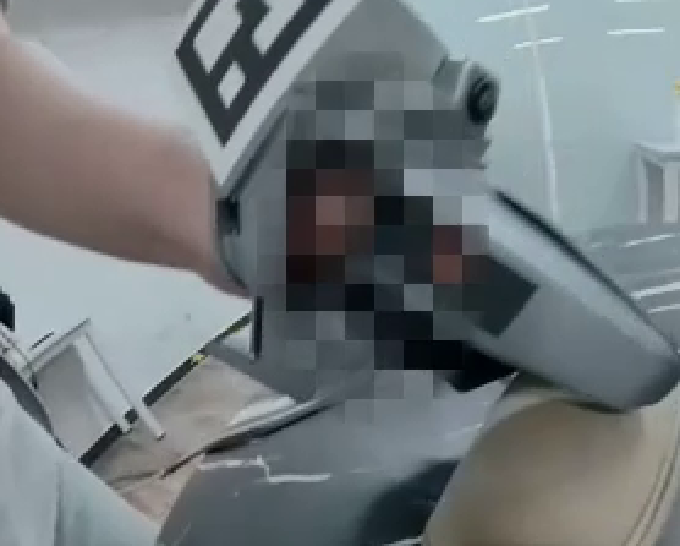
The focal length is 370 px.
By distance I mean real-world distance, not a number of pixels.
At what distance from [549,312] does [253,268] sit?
0.325ft

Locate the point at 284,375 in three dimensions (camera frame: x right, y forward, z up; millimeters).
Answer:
(-24, 158, -41)

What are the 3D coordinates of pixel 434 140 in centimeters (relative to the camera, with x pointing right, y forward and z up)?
(3.1, 13.5, 4.8)

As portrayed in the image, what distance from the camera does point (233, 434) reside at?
29.4 centimetres

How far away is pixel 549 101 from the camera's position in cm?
210.9

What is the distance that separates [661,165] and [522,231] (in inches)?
64.87

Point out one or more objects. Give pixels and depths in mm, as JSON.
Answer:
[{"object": "case", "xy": [558, 483], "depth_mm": 81}]

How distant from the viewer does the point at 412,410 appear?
0.757ft

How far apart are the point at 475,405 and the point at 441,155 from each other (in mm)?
151

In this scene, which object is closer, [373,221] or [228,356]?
[373,221]

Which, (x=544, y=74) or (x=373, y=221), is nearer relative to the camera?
(x=373, y=221)

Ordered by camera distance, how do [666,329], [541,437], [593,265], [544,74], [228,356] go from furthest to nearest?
[544,74] > [666,329] > [228,356] > [593,265] > [541,437]

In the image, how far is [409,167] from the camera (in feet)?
0.39

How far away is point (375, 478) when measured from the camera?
18.4 cm

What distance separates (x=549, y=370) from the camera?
9.9 centimetres

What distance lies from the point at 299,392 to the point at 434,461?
0.281ft

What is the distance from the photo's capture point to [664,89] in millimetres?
1662

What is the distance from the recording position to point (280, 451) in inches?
9.74
